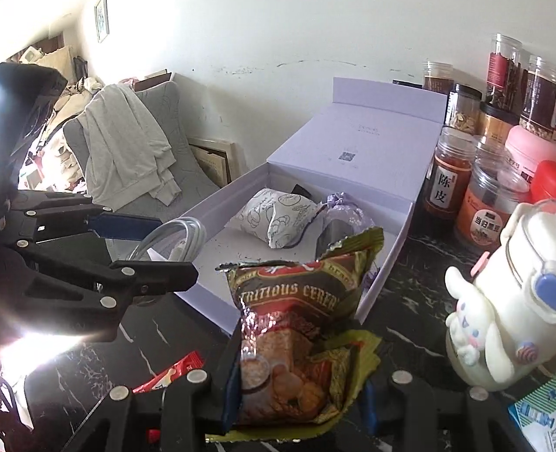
**Question:** Kindly provide the distance between the surface at [431, 102] and the surface at [273, 95].
**Answer:** 45.1 centimeters

**Question:** Do you think the surface at [395, 155] or the surface at [478, 242] is closer to the camera?
**Answer:** the surface at [478, 242]

**Question:** The surface at [399, 62] vs the surface at [438, 168], which is nearer the lens?
**Answer:** the surface at [438, 168]

